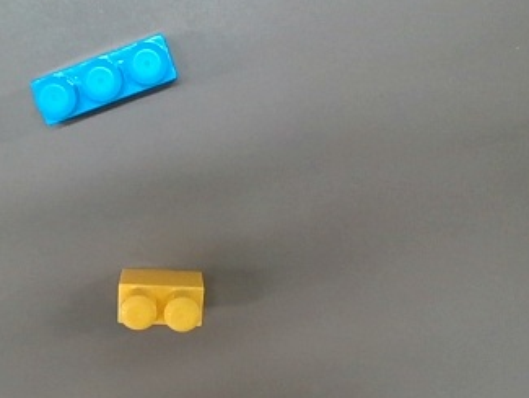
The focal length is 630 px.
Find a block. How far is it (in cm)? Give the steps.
Location: (139, 67)
Opposite edges: (36, 105), (170, 56)
Size in the image = sqrt((170 - 36)**2 + (105 - 56)**2) = 143 px
True size ~ 9.3 cm
Depth = focal length * true size / size in the image = 630 * 9.3 / 143 = 41.0 cm
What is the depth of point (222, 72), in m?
0.46
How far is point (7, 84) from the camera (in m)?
0.45
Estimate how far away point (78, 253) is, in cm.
48.8
